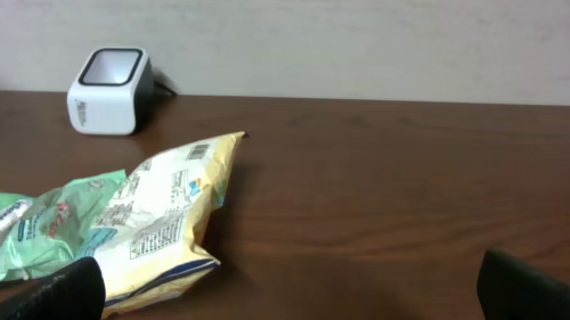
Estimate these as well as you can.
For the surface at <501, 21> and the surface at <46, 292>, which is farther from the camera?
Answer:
surface at <501, 21>
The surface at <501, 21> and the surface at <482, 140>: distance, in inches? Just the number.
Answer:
7.5
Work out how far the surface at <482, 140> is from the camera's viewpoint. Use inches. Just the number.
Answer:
19.6
